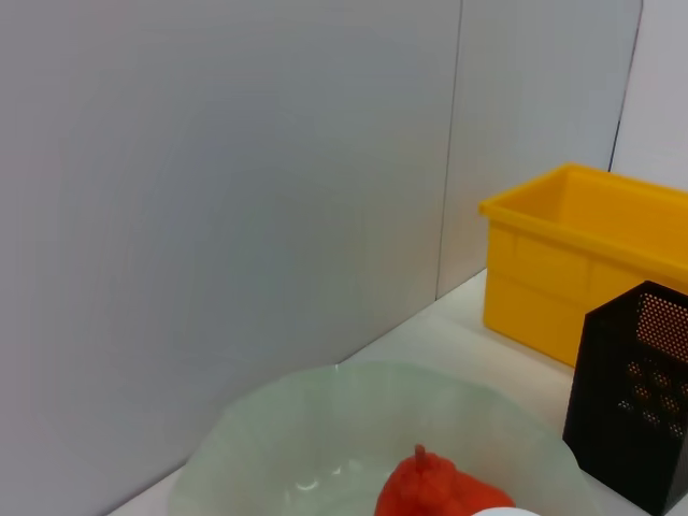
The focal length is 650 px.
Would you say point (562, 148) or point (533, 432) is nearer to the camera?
point (533, 432)

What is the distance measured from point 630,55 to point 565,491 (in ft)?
2.047

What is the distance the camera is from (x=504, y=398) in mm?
398

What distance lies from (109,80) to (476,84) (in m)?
0.335

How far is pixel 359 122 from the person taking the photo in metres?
0.451

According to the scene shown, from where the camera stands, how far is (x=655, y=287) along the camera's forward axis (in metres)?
0.422

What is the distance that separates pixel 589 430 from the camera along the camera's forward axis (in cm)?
41.0

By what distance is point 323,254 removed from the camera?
466 mm

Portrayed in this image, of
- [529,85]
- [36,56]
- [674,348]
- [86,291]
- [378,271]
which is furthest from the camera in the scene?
[529,85]

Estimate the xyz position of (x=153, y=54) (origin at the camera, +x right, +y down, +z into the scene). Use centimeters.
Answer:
(-8.9, -10.0, 32.0)

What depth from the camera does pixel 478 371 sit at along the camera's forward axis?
0.517m

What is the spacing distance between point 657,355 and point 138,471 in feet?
1.004

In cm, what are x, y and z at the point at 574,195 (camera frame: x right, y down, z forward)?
(21.3, -5.9, 59.1)

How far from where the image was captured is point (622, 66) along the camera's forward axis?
789 mm

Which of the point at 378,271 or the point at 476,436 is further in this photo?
the point at 378,271

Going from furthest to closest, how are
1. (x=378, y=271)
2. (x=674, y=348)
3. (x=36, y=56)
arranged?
(x=378, y=271) → (x=674, y=348) → (x=36, y=56)

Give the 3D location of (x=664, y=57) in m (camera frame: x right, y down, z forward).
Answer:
(0.387, -0.240, 0.780)

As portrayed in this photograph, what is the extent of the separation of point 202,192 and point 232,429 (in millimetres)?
139

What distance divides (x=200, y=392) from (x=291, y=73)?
0.207 metres

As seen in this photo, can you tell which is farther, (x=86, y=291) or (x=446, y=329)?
(x=446, y=329)

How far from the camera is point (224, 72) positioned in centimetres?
35.4

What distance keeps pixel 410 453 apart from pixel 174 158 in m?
0.233

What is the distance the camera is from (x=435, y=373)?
429mm
